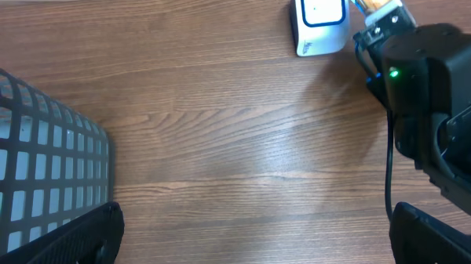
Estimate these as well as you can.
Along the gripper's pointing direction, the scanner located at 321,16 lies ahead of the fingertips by 39.6 centimetres.
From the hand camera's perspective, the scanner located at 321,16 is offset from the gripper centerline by 5.1 centimetres up.
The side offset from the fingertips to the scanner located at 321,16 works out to 11.5 centimetres right.
